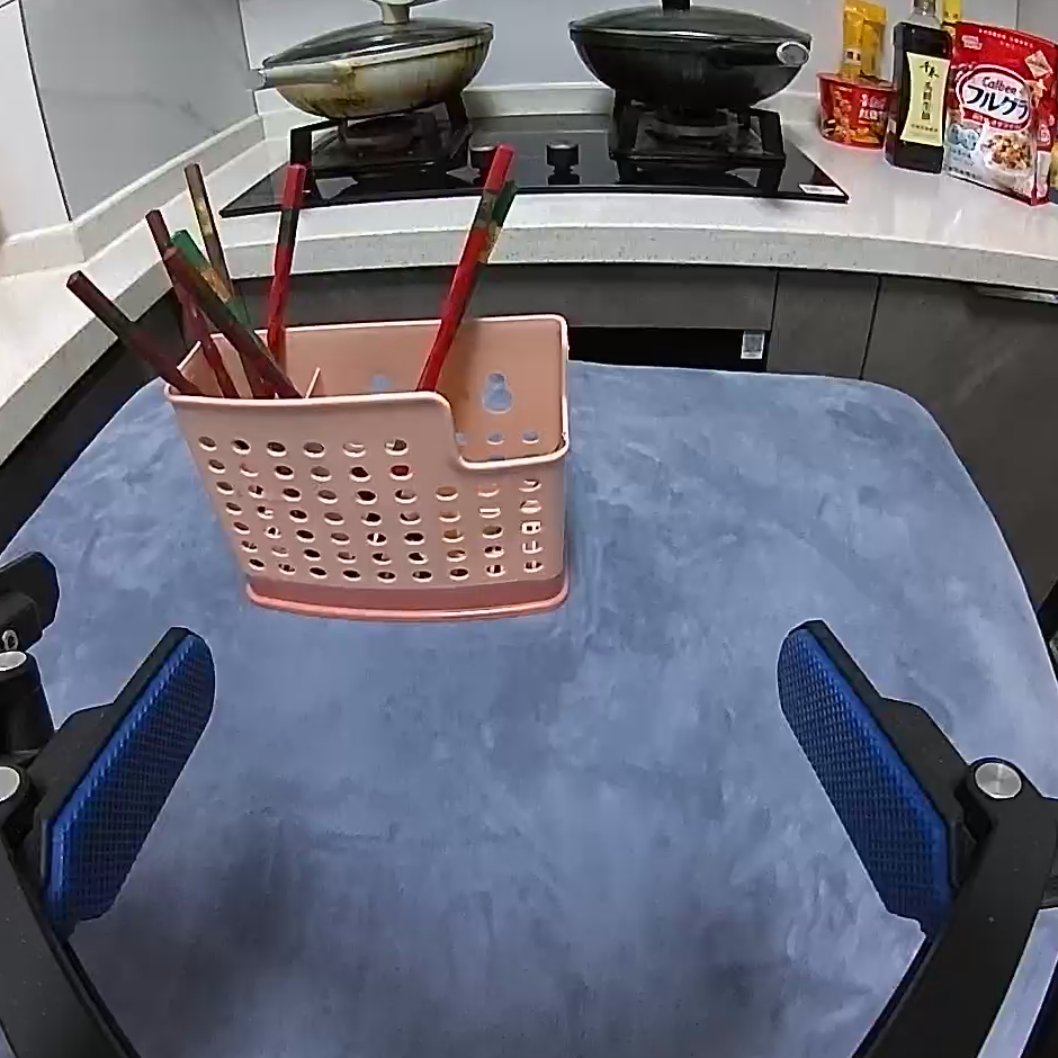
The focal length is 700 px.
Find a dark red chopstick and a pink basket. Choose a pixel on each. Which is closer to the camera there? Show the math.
Dark red chopstick: at (82, 286), depth: about 24.0 cm
Pink basket: at (364, 500), depth: about 32.0 cm
Comparison: 24.0 < 32.0
Closer to the camera: dark red chopstick
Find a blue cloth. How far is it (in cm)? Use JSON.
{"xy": [538, 881], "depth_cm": 25.0}
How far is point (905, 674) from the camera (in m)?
0.31
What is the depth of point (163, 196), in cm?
89.0
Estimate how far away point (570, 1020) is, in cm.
19.9
